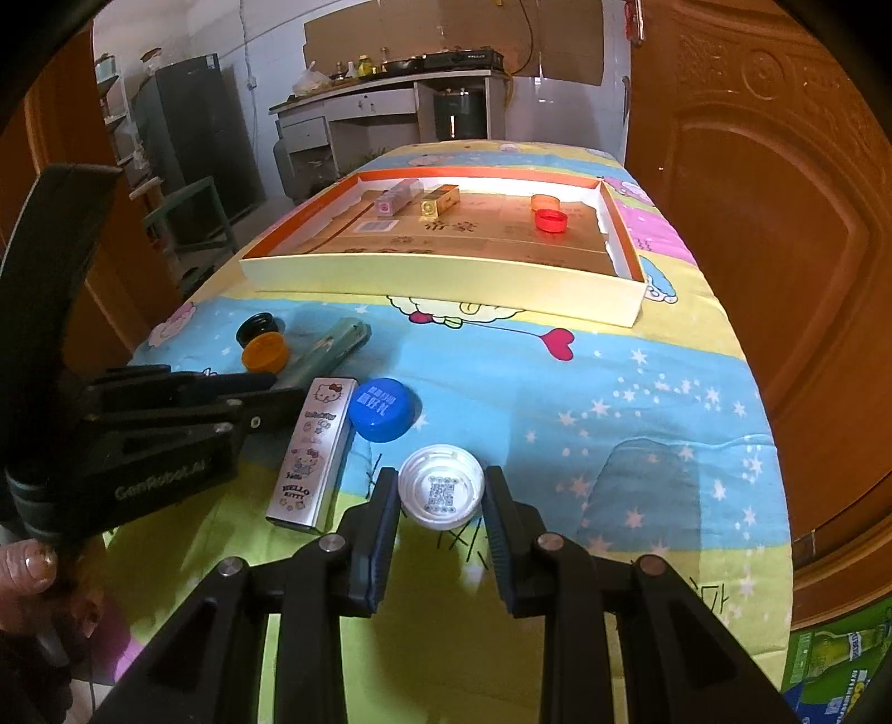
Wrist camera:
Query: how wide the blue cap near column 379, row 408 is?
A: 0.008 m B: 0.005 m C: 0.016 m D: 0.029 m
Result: D
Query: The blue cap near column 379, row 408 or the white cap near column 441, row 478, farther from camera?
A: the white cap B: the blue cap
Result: B
